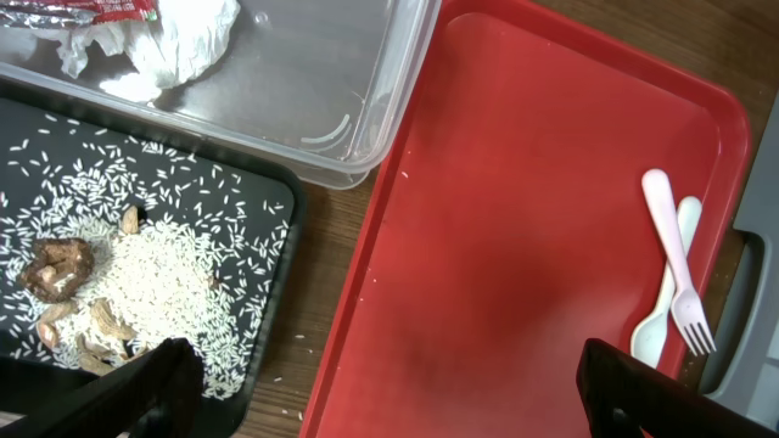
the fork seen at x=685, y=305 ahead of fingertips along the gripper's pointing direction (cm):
19.5
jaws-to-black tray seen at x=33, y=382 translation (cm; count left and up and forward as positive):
+23.3, -13.6, +11.1
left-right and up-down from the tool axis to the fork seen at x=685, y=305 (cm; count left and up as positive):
-25.0, -13.9
